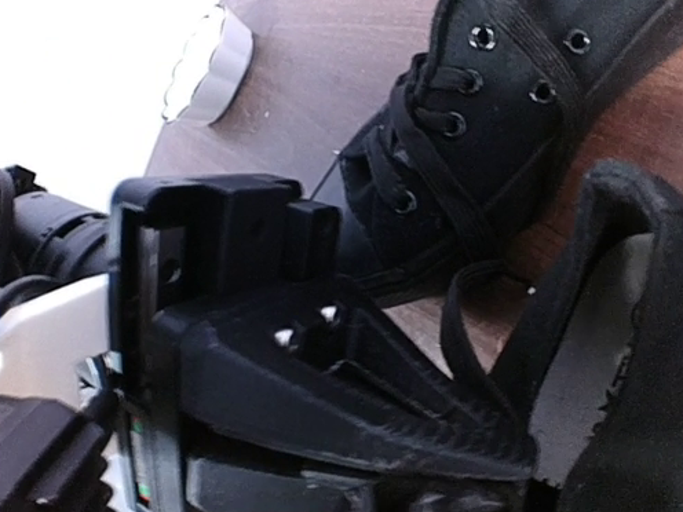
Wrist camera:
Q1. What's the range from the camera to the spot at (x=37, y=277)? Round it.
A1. 10 cm.

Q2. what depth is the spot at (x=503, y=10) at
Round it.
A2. 11 cm.

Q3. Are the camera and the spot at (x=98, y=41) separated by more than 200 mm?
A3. Yes.

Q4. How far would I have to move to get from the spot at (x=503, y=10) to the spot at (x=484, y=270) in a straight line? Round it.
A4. 9 cm.

